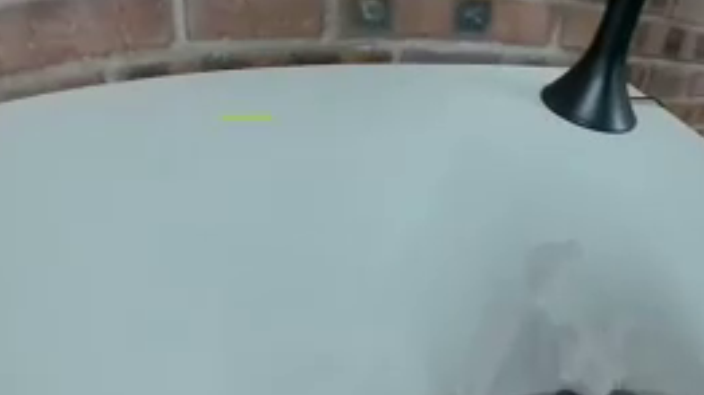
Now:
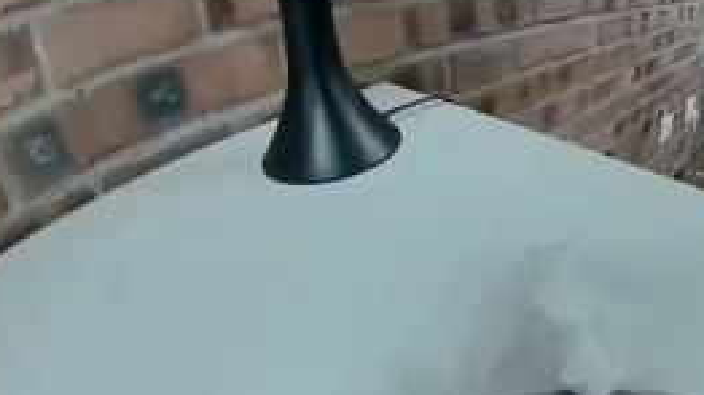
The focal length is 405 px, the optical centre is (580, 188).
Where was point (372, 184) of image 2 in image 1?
[612, 143]
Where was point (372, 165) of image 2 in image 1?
[615, 131]
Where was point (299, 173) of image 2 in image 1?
[569, 113]
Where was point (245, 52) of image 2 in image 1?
[536, 10]
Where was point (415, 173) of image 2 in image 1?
[648, 146]
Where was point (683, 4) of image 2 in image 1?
out of view
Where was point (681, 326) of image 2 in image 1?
out of view
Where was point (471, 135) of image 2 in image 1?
[679, 136]
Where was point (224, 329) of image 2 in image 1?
[546, 190]
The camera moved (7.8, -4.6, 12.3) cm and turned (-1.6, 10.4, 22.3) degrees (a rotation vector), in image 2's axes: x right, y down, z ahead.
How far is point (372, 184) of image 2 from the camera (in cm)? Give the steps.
In image 1: (612, 143)
Lens distortion: too large to triangulate
Estimated depth ≈ 22.7 cm
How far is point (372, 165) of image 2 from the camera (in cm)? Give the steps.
In image 1: (615, 131)
Lens distortion: too large to triangulate
Estimated depth ≈ 24.1 cm
